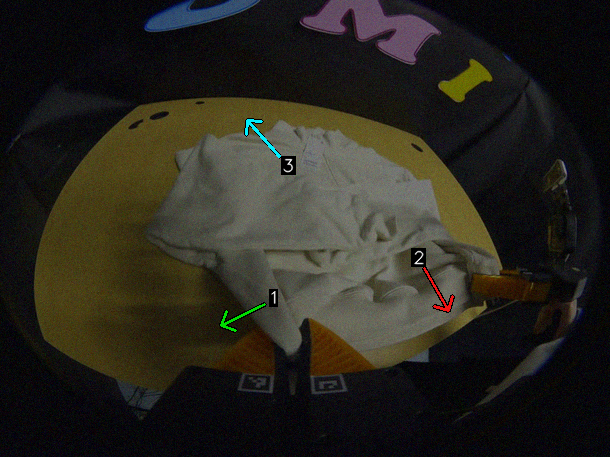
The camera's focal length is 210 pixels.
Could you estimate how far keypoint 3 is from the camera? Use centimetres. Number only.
40.8
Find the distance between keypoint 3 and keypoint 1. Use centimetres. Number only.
47.1
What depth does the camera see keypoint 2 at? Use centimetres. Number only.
17.2
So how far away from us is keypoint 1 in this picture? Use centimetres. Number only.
18.5
